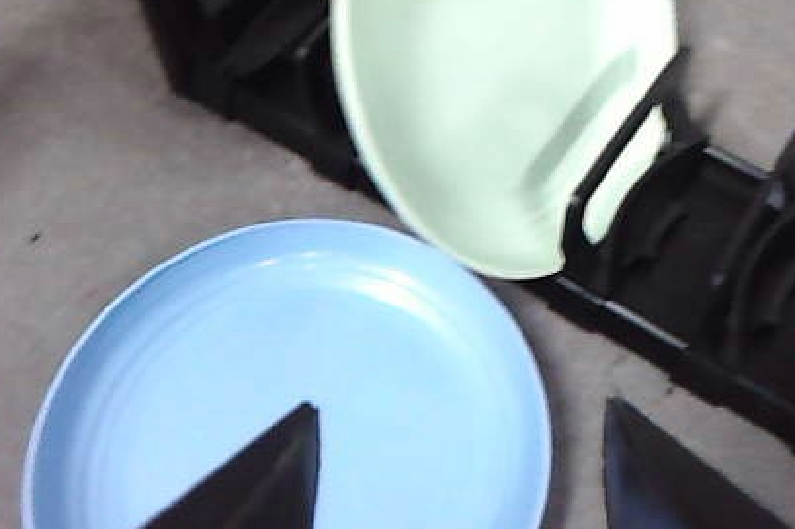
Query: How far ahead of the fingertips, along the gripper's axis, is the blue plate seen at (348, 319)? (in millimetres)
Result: 246 mm.
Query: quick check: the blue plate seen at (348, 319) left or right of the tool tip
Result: Left.
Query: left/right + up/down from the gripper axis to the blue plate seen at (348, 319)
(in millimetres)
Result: Left: 49 mm, then down: 111 mm.
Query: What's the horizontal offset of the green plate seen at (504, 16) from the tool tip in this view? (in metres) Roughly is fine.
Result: Right: 0.02 m.
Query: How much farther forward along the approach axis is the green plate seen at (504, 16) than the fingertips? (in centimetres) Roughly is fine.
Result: 30 cm.
